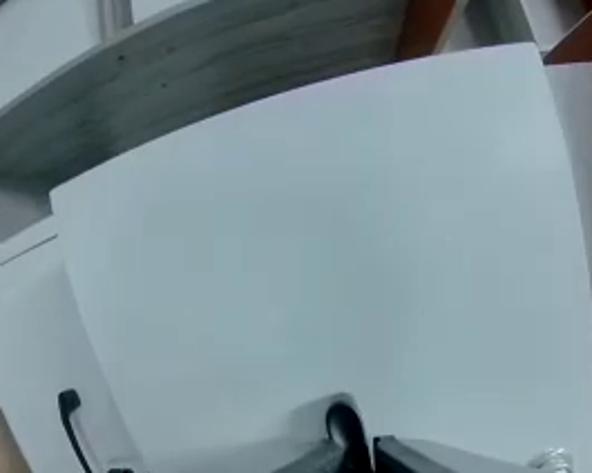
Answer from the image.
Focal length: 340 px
Which of the two, pixel (568, 70) or pixel (559, 56), is further from the camera? Pixel (559, 56), I'd say.
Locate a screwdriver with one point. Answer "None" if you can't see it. None
Give the pixel coordinates of a thin black handle. Answer "None" if you can't see it. (342, 425)
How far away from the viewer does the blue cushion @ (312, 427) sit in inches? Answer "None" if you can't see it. None
Find the distance between pixel (155, 130) and pixel (320, 68). Report lengths in inches. That's roughly 12.0 inches.
